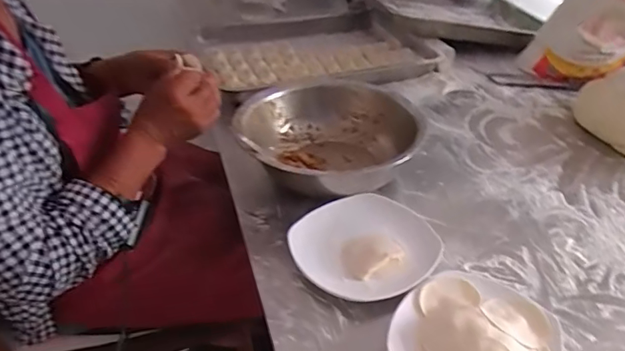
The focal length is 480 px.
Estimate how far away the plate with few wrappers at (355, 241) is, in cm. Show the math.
Edge pixels: (288, 248), (443, 248)
Physical size ≈ 20.3 cm
Size in pixels = 443 − 288 = 155 px
Distance = focal length × physical size ÷ size in pixels = 480 × 20.3 ÷ 155 = 62.9 cm
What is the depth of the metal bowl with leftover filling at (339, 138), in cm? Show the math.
Edge pixels: (242, 146), (424, 122)
Physical size ≈ 28.1 cm
Size in pixels = √((424 − 242)² + (146 − 122)²) = 184 px
Distance = focal length × physical size ÷ size in pixels = 480 × 28.1 ÷ 184 = 73.3 cm
